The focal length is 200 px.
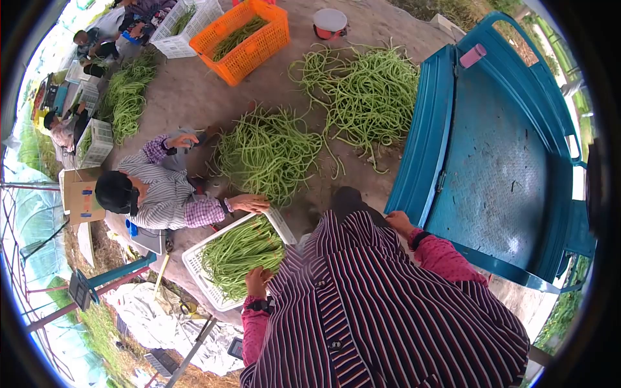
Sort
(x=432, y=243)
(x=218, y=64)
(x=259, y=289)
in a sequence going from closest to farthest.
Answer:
(x=432, y=243) < (x=259, y=289) < (x=218, y=64)

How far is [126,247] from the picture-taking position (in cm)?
173.7

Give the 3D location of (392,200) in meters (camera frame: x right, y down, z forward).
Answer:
(0.467, 0.054, 0.908)

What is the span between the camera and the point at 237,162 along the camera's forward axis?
1138 mm

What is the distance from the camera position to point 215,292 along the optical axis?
1.04m

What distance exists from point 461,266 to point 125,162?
4.126 ft

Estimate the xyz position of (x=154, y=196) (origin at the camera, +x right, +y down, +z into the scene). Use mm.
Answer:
(-680, 35, 758)

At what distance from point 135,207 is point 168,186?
37.6cm

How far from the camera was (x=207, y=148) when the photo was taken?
1.27m

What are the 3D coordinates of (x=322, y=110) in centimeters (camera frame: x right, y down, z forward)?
(15.7, -52.1, 124.5)

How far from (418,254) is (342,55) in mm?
1376

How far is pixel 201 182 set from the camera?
126.5cm

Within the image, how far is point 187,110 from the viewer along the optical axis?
129.8 centimetres

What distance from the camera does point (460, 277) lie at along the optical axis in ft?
0.72

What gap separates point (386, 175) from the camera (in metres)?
1.22

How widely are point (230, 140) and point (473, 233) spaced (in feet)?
4.73

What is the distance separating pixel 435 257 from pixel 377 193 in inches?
36.93

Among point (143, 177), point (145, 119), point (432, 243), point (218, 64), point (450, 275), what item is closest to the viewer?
point (450, 275)

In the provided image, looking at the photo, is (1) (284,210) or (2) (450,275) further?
(1) (284,210)

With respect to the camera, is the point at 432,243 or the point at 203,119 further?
the point at 203,119

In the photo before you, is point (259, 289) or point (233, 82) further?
point (233, 82)

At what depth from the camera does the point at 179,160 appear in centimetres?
101.4

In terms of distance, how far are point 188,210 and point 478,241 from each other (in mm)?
1362
